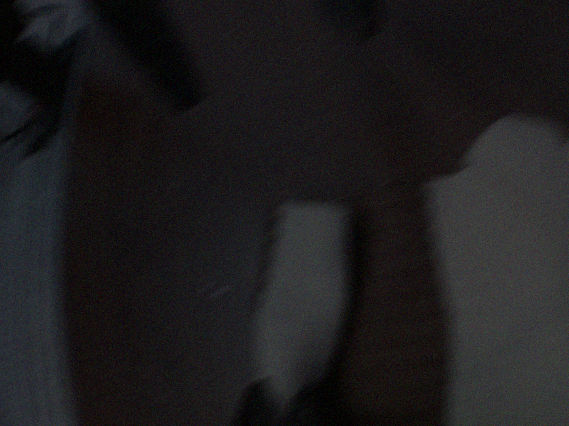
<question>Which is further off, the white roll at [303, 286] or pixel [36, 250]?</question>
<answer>It's pixel [36, 250].</answer>
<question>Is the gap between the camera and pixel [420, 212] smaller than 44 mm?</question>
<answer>No</answer>
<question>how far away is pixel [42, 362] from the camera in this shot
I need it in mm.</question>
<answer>Roughly 173 mm.</answer>
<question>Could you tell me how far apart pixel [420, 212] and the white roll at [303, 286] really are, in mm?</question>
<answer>Close to 41 mm.</answer>
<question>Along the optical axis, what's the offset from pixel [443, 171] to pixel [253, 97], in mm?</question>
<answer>Pixel [253, 97] is 50 mm farther back.</answer>
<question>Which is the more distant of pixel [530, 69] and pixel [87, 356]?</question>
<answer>pixel [87, 356]</answer>
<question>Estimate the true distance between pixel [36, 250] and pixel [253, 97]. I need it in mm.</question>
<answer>About 205 mm apart.</answer>
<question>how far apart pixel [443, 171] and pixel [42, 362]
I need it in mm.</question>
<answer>Roughly 247 mm in a straight line.</answer>
